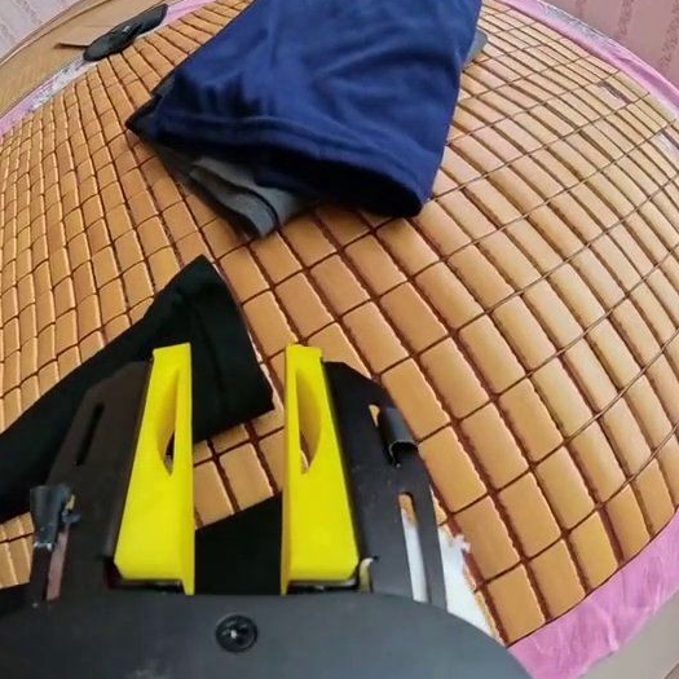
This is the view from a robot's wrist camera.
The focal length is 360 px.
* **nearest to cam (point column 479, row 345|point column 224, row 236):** Point column 479, row 345.
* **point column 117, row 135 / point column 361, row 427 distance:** 35.6cm.
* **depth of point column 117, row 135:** 27.1cm.
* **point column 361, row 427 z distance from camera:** 8.7cm.
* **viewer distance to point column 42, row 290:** 21.4cm.
